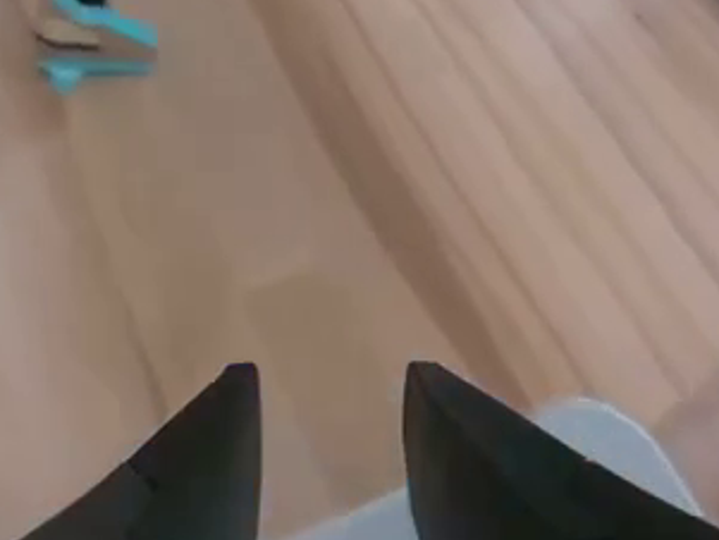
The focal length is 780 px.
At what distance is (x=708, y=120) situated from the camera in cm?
42.6

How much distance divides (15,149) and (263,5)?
0.502 ft

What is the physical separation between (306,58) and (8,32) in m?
0.15

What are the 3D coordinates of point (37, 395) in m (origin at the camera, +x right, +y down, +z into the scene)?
(-0.124, 0.048, 0.286)

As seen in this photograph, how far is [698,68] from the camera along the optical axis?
0.45m

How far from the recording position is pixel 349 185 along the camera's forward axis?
36.2 cm

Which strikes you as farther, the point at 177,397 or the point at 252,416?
the point at 177,397

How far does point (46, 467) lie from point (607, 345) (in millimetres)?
235

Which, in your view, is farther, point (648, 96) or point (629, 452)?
point (648, 96)

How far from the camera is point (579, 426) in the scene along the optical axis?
0.802ft

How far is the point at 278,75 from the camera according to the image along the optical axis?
38.6 cm

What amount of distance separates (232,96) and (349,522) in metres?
0.22

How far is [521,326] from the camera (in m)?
0.34

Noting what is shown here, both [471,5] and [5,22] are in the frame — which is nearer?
[5,22]

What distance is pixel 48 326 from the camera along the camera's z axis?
0.30 m

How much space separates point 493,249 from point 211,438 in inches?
11.50

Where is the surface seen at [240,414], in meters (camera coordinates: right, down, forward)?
(-0.014, 0.016, 0.086)

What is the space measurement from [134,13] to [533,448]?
1.208 feet

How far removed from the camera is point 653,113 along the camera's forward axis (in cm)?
42.2

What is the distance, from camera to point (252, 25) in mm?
400

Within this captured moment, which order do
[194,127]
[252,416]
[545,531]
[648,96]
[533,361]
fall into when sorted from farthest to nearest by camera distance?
[648,96] > [194,127] > [533,361] > [252,416] > [545,531]

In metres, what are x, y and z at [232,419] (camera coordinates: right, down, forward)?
(-0.014, 0.016, 0.084)

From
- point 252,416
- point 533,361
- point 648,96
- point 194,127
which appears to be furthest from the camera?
point 648,96
